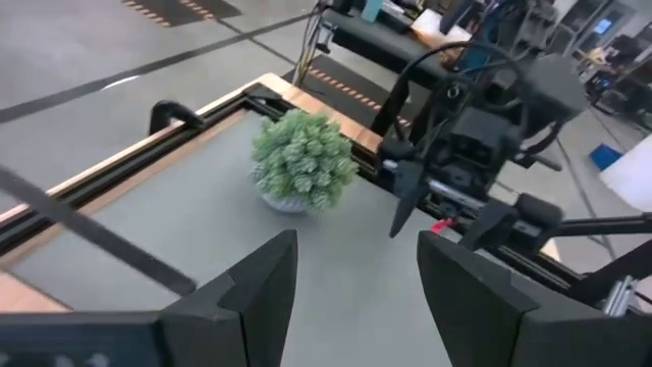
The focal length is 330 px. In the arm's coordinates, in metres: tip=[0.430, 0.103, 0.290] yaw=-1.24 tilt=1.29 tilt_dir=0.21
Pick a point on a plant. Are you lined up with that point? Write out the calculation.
Plant: pixel (307, 168)
Spot straight below the gripper: below the image
Gap right in the image ≈ 0.019 m
Gap up in the image ≈ 0.249 m
Image right, in the arm's axes = (cos(yaw), sin(yaw)) = (cos(-1.24), sin(-1.24)) = (0.325, -0.946)
Image up, in the arm's axes = (-sin(yaw), cos(yaw)) = (0.946, 0.325)
Move = gap right * image right + gap up * image up = 0.019 * (0.325, -0.946) + 0.249 * (0.946, 0.325) = (0.242, 0.063) m
New position = tip + move = (0.430, 0.103) + (0.242, 0.063) = (0.672, 0.166) m
Distance to move = sqrt(0.242^2 + 0.063^2) = 0.250 m
Lined up (within 0.02 m)? 0.250 >= 0.02, so no
